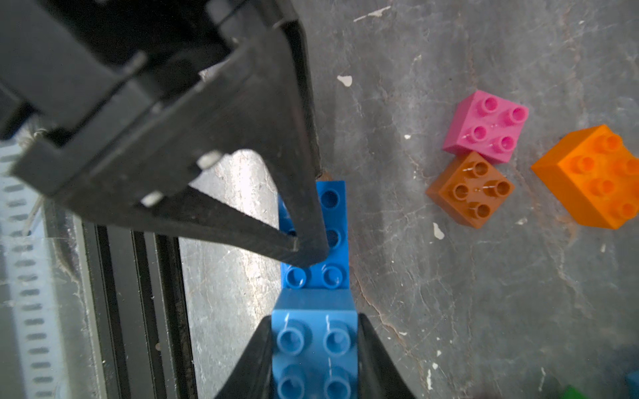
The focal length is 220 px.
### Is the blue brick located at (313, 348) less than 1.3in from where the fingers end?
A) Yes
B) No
A)

